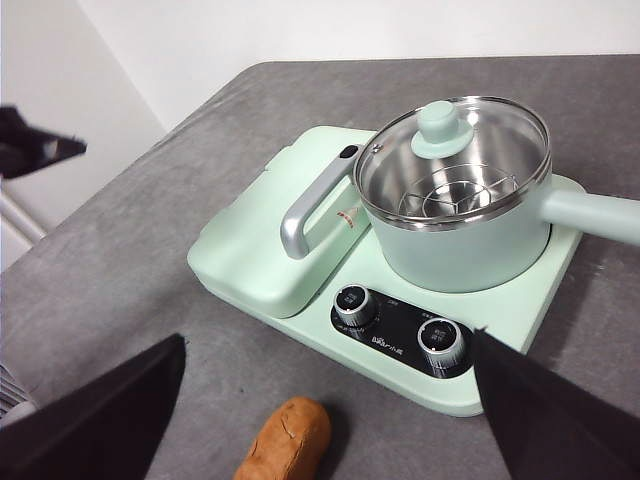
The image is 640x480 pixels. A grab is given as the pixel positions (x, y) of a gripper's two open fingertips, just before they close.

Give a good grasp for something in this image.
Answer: [[324, 298], [393, 322]]

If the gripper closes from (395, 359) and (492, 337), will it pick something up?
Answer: Yes

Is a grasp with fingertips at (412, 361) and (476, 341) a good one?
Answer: Yes

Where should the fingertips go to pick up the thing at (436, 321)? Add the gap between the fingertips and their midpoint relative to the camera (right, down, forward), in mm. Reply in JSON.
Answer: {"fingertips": [[408, 355], [476, 336]], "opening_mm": 54, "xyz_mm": [89, 84, 351]}

